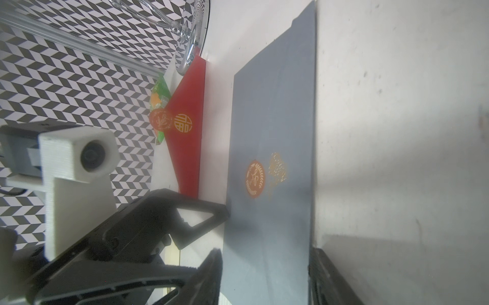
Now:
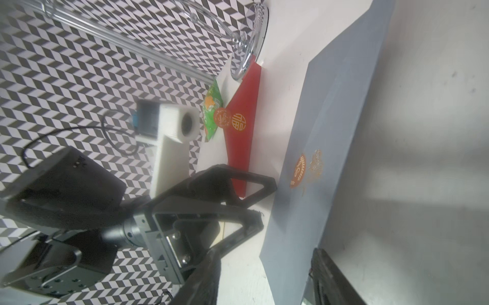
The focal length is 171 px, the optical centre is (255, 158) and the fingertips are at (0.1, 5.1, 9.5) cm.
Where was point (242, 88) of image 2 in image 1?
[184, 85]
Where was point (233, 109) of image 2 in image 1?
[174, 109]
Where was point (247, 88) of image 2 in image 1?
[189, 85]
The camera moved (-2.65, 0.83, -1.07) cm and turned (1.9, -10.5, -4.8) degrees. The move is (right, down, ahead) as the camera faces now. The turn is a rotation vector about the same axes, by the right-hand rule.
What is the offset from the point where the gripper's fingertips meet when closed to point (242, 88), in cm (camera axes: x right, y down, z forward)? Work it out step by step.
In image 1: (184, 85)
Lens distortion: small, but non-square pixels can throw off triangulation
Depth: about 27.4 cm
Right of the camera: about -2.1 cm
Down from the camera: about -10.6 cm
Offset = (right, down, depth) - fingertips = (-2.1, -10.6, 27.4) - (0.1, 5.1, 9.5) = (-2.2, -15.7, 17.9) cm
If I closed now, would that point be between the fingertips? no
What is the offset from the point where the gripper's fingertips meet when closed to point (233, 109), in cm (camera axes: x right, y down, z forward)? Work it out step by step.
In image 1: (174, 109)
Lens distortion: small
Corrected for the turn = (174, 109) rotated by (-1.9, 10.5, 4.8) degrees = (214, 113)
Disparity in x = 214 - 233 = -19 px
Pixels from centre = 214 - 255 = -41 px
Depth = (focal length * move right - pixels from centre * move ahead) / disparity = (171 * (-2.65) - (-41) * (-1.07)) / (-19) = (-453.15 - 43.87) / (-19) = -497.02 / (-19) = 26.2 cm
Right of the camera: about -3.5 cm
Down from the camera: about -7.2 cm
Offset = (right, down, depth) - fingertips = (-3.5, -7.2, 26.2) - (0.1, 5.1, 9.5) = (-3.6, -12.3, 16.7) cm
If I closed now, would that point be between the fingertips? no
